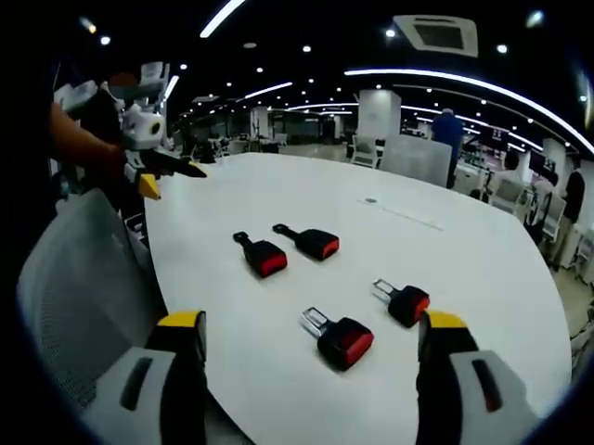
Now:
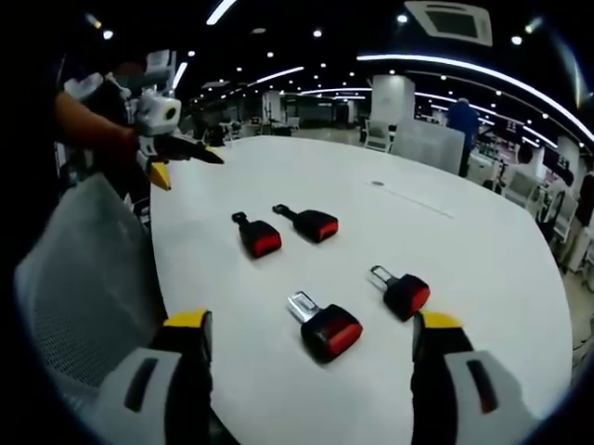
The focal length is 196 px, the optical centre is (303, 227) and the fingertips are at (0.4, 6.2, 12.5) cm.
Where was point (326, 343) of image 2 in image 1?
[343, 353]
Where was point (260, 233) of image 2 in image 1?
[265, 253]
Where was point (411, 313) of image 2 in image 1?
[415, 320]
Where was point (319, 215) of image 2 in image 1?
[321, 234]
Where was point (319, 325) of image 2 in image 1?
[335, 338]
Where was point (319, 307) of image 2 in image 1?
[331, 321]
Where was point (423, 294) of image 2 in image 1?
[424, 303]
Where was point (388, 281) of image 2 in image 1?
[391, 293]
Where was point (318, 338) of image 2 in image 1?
[335, 349]
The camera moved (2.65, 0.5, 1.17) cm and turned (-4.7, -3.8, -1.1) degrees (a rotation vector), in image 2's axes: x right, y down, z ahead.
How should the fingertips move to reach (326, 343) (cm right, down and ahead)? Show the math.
Match in image 1: (343, 353)
Lens distortion: too large to triangulate
Depth by eye ≈ 15.2 cm
Right of the camera ≈ 2.0 cm
Down from the camera ≈ 10.3 cm
Offset = (right, down, depth) − fingertips = (2.0, 10.3, 15.2) − (0.4, 6.2, 12.5) = (1.6, 4.1, 2.7) cm
Is that point where the fingertips would close? no
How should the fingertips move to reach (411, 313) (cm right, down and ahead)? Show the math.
Match in image 1: (415, 320)
Lens distortion: too large to triangulate
Depth by eye ≈ 18.5 cm
Right of the camera ≈ 12.4 cm
Down from the camera ≈ 9.9 cm
Offset = (right, down, depth) − fingertips = (12.4, 9.9, 18.5) − (0.4, 6.2, 12.5) = (12.0, 3.7, 6.0) cm
Is that point where the fingertips would close? no
